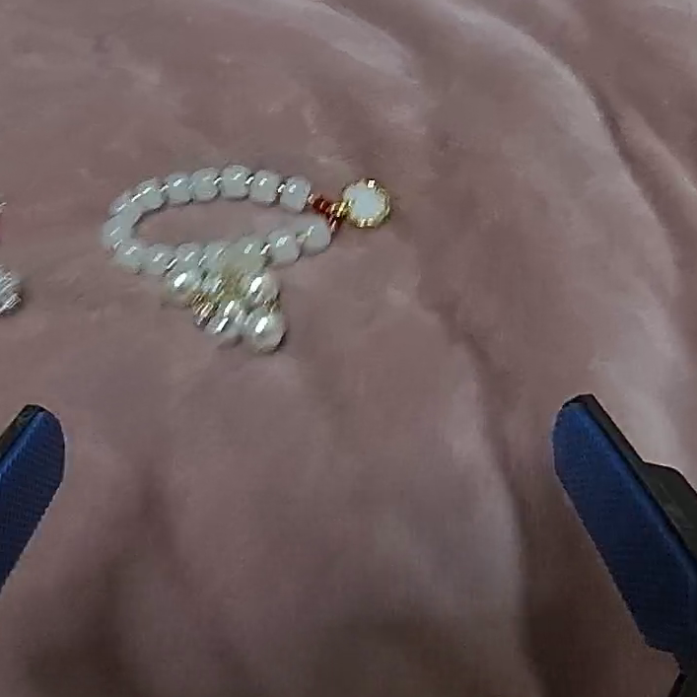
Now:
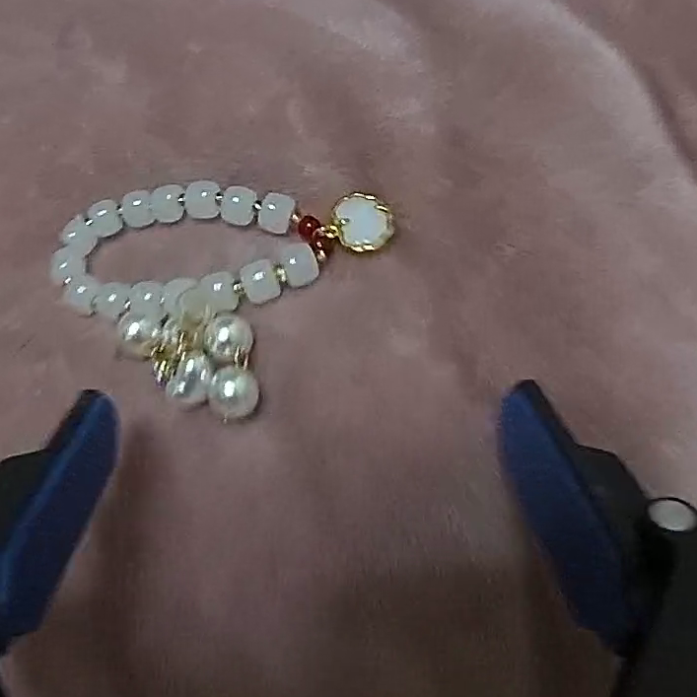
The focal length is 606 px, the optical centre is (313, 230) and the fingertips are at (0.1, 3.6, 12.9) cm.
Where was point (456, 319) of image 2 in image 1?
[440, 278]
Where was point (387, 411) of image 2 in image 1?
[386, 346]
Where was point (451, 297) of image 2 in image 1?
[435, 260]
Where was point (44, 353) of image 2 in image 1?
[97, 303]
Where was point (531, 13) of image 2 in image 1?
[506, 41]
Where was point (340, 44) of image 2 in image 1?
[348, 62]
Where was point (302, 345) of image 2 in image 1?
[318, 295]
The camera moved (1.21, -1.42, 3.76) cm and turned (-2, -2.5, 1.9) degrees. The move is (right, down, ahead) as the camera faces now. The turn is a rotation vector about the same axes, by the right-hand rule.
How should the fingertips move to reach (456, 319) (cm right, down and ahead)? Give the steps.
In image 1: (440, 278)
Lens distortion: small
Corrected for the turn = (440, 278) rotated by (2, 2.5, -1.9) degrees = (469, 252)
Shift in y = 252 - 319 = -67 px
Pixels from centre = 252 - 230 = 22 px
Depth = (focal length · move down - pixels from centre · move ahead) / shift = (606 · (-1.42) - 22 · 3.76) / (-67) = (-860.52 - 82.72) / (-67) = -943.24 / (-67) = 14.1 cm
Right of the camera = (x - centre x) · depth / focal length = (456 - 313) · 14.1 / 606 = 3.3 cm
Down from the camera = (y - centre y) · depth / focal length = (319 - 230) · 14.1 / 606 = 2.1 cm
From the fingertips = (right, down, depth) - fingertips = (3.3, 2.1, 14.1) - (0.1, 3.6, 12.9) = (3.2, -1.5, 1.2) cm
Between the fingers? no
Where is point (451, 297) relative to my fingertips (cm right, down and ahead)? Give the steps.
In image 1: (435, 260)
Lens distortion: small
Corrected for the turn = (435, 260) rotated by (2, 2.5, -1.9) degrees = (463, 234)
Shift in y = 234 - 297 = -63 px
Pixels from centre = 234 - 230 = 4 px
Depth = (focal length · move down - pixels from centre · move ahead) / shift = (606 · (-1.42) - 4 · 3.76) / (-63) = (-860.52 - 15.04) / (-63) = -875.56 / (-63) = 13.9 cm
Right of the camera = (x - centre x) · depth / focal length = (451 - 313) · 13.9 / 606 = 3.2 cm
Down from the camera = (y - centre y) · depth / focal length = (297 - 230) · 13.9 / 606 = 1.5 cm
From the fingertips = (right, down, depth) - fingertips = (3.2, 1.5, 13.9) - (0.1, 3.6, 12.9) = (3.1, -2.1, 1.0) cm
Between the fingers? maybe
